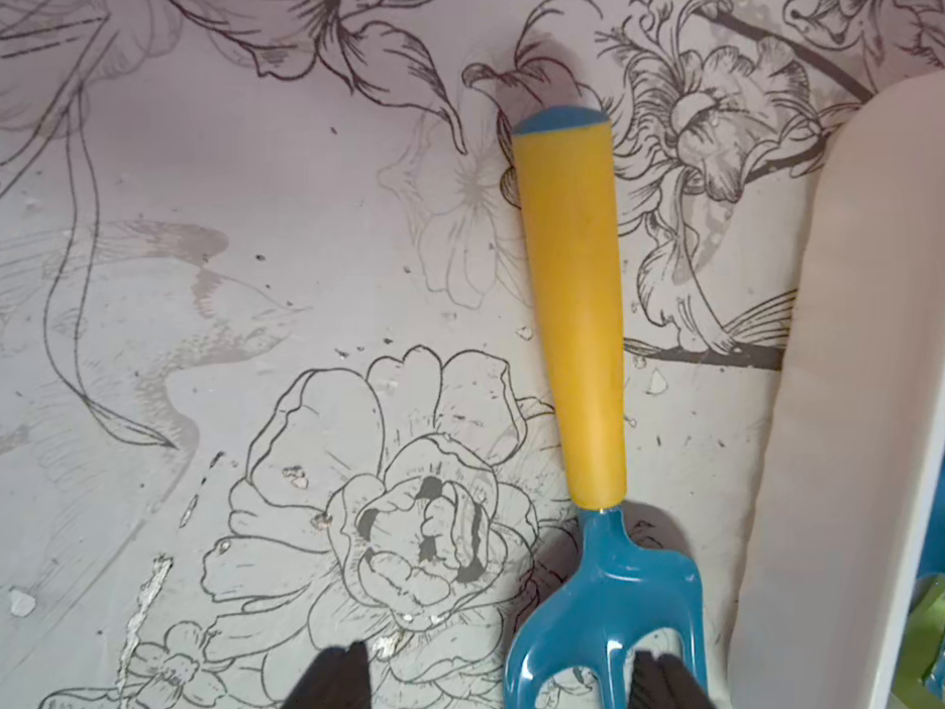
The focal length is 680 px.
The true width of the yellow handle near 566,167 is 2.2 cm.
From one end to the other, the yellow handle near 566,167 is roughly 10.3 cm.
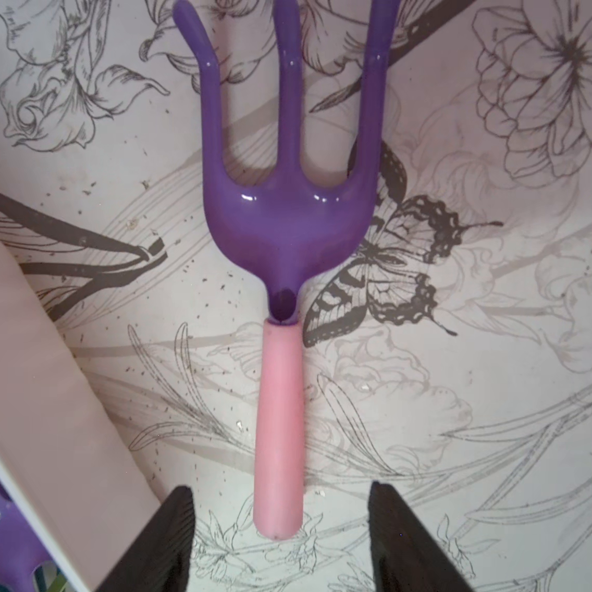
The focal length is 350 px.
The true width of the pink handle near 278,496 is 2.2 cm.
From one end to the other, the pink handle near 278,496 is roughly 9.7 cm.
